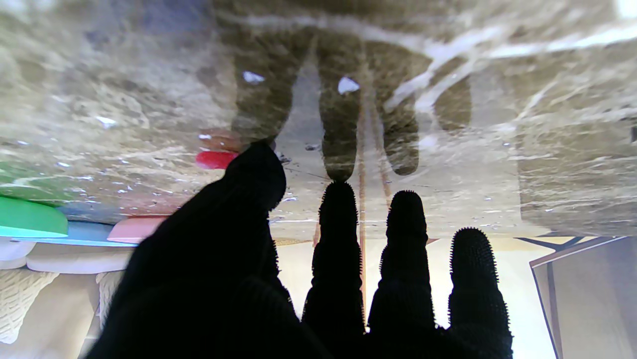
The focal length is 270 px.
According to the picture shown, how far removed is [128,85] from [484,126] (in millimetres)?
113

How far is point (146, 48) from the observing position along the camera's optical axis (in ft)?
0.206

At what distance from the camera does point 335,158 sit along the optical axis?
0.125 metres

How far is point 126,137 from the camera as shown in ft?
0.354

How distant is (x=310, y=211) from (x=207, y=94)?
0.173 m

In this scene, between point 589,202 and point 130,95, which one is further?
point 589,202

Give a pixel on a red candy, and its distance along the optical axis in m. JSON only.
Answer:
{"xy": [213, 159], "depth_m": 0.126}

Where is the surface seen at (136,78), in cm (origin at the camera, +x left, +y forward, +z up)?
(5.0, 7.3, 2.8)

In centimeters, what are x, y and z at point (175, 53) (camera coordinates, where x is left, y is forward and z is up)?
(3.5, 6.4, 3.1)

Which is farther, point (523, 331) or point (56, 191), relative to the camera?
point (523, 331)

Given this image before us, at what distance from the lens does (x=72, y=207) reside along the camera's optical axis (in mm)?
251

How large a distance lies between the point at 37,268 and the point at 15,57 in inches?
40.96

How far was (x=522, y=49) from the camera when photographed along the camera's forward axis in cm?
6.1

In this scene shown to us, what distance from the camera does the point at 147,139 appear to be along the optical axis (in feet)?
0.356

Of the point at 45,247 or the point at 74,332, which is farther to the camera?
the point at 45,247

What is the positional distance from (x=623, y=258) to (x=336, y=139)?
0.541 m

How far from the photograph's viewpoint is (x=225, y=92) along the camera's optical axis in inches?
3.09

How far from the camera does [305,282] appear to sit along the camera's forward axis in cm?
56.8
